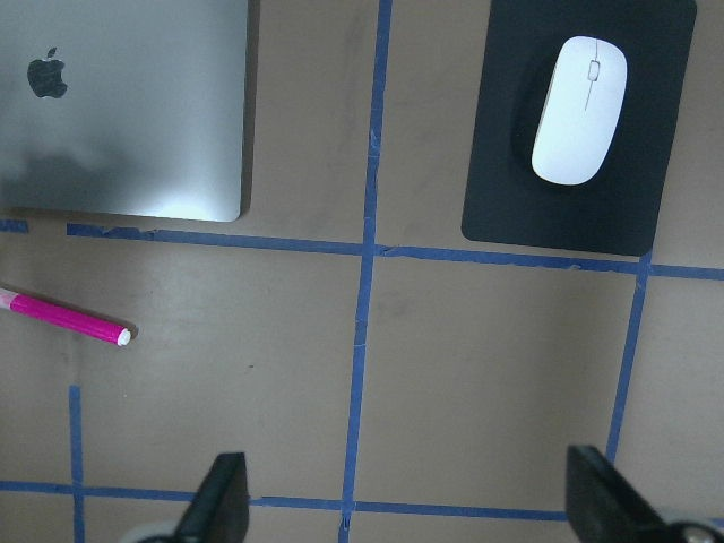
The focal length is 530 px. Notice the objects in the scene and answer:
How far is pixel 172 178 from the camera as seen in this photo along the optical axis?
425mm

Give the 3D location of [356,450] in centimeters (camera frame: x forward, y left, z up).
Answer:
(47.9, 0.7, -16.3)

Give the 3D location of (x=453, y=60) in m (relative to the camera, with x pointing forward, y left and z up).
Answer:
(0.417, -0.070, 0.167)

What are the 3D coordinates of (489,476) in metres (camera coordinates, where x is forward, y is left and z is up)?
(0.487, -0.116, -0.190)

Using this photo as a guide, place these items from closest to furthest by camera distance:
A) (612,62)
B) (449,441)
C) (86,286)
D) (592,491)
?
(592,491), (612,62), (86,286), (449,441)

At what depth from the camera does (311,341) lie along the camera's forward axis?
1.506ft

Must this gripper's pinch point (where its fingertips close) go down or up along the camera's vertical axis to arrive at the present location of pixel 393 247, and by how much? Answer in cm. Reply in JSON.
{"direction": "up", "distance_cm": 7.8}

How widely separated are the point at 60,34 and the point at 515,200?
1.253 ft

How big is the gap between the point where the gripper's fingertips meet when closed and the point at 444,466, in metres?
0.352

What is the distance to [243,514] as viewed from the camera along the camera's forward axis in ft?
0.464

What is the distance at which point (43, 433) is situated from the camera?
1.545ft

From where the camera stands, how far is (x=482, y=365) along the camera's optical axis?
18.37 inches

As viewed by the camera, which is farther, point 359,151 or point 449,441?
point 449,441

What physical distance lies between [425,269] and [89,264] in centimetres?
28.4

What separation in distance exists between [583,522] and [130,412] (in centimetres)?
43.1

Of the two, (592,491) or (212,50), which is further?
(212,50)

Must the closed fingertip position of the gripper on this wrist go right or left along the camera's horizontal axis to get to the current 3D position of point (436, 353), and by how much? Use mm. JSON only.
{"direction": "right", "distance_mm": 51}

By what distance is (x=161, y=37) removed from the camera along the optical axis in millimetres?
405

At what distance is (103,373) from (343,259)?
0.768 ft

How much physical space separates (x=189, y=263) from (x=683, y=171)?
16.57 inches

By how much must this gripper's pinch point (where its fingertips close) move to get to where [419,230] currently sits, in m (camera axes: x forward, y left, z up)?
(0.282, -0.034, 0.092)

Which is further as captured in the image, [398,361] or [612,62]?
[398,361]

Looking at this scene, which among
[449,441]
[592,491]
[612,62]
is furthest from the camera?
[449,441]

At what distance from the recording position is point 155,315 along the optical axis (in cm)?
45.2

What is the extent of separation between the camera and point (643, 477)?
0.491m

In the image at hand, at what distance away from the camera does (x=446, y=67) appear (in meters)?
0.418

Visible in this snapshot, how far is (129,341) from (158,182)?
0.463 feet
